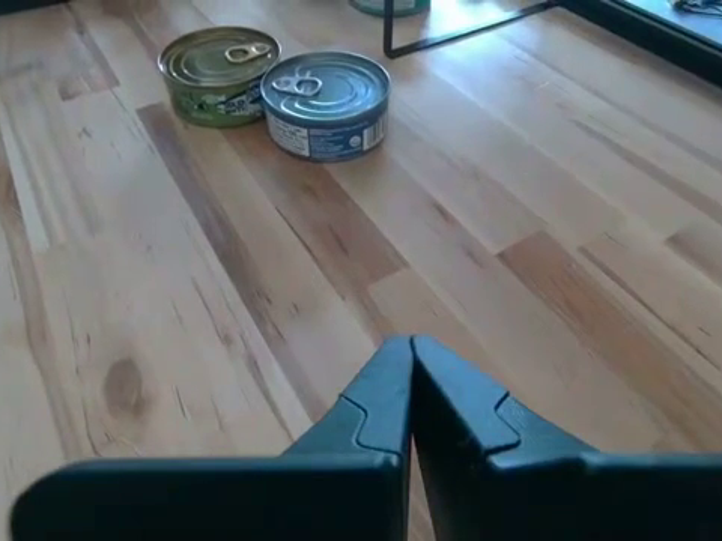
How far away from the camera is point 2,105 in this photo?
0.368 m

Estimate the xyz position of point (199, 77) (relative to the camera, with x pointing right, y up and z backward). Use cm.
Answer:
(-11.0, 13.1, -33.4)

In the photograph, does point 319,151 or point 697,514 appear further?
point 319,151

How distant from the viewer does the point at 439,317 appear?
9.74 inches

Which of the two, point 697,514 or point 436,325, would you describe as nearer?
point 697,514

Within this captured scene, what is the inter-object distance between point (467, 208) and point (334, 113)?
102mm

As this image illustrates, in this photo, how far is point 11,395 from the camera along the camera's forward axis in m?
0.221

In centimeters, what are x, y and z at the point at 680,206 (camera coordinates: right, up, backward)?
(19.9, 4.0, -29.9)

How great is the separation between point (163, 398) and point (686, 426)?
233mm

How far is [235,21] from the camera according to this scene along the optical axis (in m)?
0.455

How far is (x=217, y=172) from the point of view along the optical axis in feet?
1.047

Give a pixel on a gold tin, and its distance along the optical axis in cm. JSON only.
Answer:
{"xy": [223, 75], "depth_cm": 33.5}

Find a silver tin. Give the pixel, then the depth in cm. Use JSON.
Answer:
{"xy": [327, 102], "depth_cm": 31.7}

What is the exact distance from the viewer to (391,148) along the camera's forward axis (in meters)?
0.336

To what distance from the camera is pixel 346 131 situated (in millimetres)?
311

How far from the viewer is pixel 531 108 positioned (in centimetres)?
36.6

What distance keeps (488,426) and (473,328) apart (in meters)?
0.182

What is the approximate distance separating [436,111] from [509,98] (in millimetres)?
61
